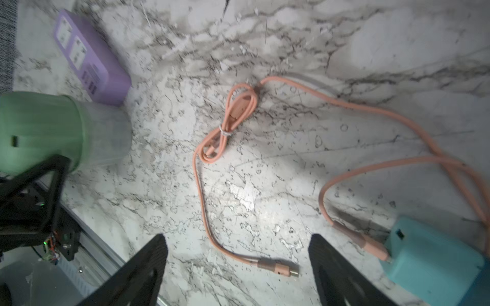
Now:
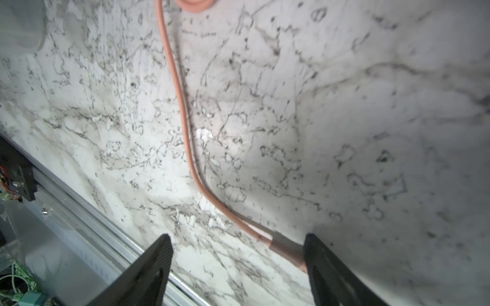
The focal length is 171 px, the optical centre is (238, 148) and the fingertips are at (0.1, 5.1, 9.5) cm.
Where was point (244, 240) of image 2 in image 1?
[234, 282]
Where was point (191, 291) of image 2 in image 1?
out of view
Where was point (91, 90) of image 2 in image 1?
[148, 186]
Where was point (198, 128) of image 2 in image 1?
[209, 212]
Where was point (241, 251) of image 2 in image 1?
[232, 291]
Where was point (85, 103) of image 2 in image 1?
[142, 192]
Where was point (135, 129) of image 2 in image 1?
[171, 209]
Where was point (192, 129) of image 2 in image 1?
[206, 212]
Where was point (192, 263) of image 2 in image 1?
[199, 305]
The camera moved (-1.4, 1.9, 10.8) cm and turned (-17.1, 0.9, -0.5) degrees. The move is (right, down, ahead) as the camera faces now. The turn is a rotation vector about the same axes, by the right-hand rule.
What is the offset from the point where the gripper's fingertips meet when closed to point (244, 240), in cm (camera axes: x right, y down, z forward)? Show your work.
Match in image 1: (234, 282)
Lens distortion: small, but non-square pixels can throw off triangulation
Estimated depth ≈ 11.9 cm
Right of the camera ≈ 0.4 cm
Down from the camera ≈ 6.0 cm
Offset = (right, down, depth) − fingertips = (0.4, 6.0, 11.9) − (0.1, 5.1, 9.5) = (0.3, 0.9, 2.4) cm
Between the fingers? no
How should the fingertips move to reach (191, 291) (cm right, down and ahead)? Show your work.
Match in image 1: out of view, so can't triangulate
Estimated depth ≈ 16.5 cm
Right of the camera ≈ -4.5 cm
Down from the camera ≈ 12.8 cm
Offset = (right, down, depth) − fingertips = (-4.5, 12.8, 16.5) − (0.1, 5.1, 9.5) = (-4.6, 7.7, 7.0) cm
Between the fingers? no
